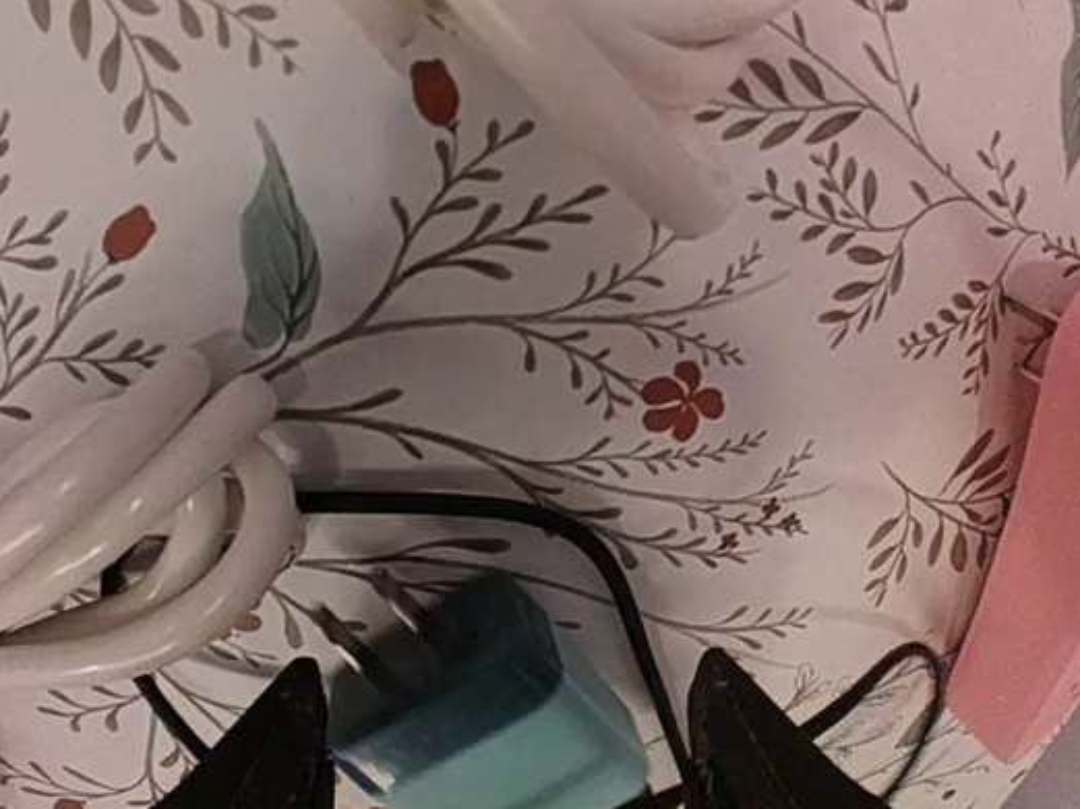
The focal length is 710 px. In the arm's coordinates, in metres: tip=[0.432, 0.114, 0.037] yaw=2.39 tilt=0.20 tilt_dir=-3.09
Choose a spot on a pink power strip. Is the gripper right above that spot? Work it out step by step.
Pink power strip: pixel (1070, 586)
Spot straight below the gripper: (500, 664)
Offset right in the picture ≈ 0.110 m
Offset up in the picture ≈ -0.002 m
Picture right, in the arm's axes = (cos(yaw), sin(yaw)) = (cos(2.39), sin(2.39)) = (-0.731, 0.683)
Picture up, in the arm's axes = (-sin(yaw), cos(yaw)) = (-0.683, -0.731)
Move = offset right * picture right + offset up * picture up = 0.110 * (-0.731, 0.683) + (-0.002) * (-0.683, -0.731) = (-0.079, 0.077) m
New position = tip + move = (0.432, 0.114) + (-0.079, 0.077) = (0.353, 0.191) m
Length of the move = sqrt((-0.079)^2 + 0.077^2) = 0.110 m
Lined up (within 0.02 m)? 0.110 >= 0.02, so no
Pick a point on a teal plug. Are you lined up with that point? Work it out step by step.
Teal plug: pixel (474, 716)
Spot straight below the gripper: (500, 664)
Offset right in the picture ≈ -0.005 m
Offset up in the picture ≈ -0.008 m
Picture right, in the arm's axes = (cos(yaw), sin(yaw)) = (cos(2.39), sin(2.39)) = (-0.731, 0.683)
Picture up, in the arm's axes = (-sin(yaw), cos(yaw)) = (-0.683, -0.731)
Move = offset right * picture right + offset up * picture up = -0.005 * (-0.731, 0.683) + (-0.008) * (-0.683, -0.731) = (0.009, 0.002) m
New position = tip + move = (0.432, 0.114) + (0.009, 0.002) = (0.441, 0.116) m
Length of the move = sqrt(0.009^2 + 0.002^2) = 0.009 m
Lined up (within 0.02 m)? 0.009 < 0.02, so yes
